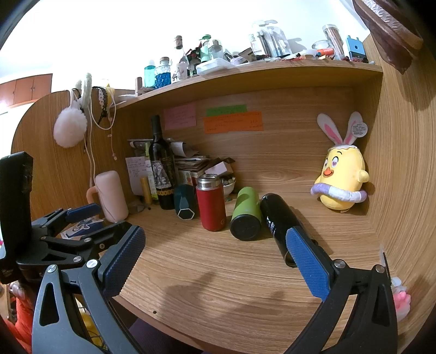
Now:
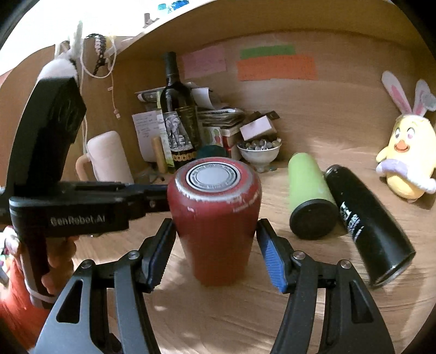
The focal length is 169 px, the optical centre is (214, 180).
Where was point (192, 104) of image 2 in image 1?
[170, 155]
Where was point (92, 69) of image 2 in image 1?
[97, 119]
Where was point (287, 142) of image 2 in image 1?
[241, 179]
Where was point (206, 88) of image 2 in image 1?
[181, 142]
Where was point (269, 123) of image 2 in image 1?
[225, 167]
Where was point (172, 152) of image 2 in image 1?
[157, 189]
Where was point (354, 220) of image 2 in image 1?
[272, 226]
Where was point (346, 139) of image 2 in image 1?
[287, 172]
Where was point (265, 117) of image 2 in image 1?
[222, 162]
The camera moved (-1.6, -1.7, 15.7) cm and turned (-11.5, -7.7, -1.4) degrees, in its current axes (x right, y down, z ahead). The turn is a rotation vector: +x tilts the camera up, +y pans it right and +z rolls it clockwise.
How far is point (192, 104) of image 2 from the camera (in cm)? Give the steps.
In image 1: (170, 155)
Lens distortion: too large to triangulate
Depth ≈ 32.9 cm
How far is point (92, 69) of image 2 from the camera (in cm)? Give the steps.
In image 1: (97, 119)
Lens distortion: too large to triangulate
Depth ≈ 26.6 cm
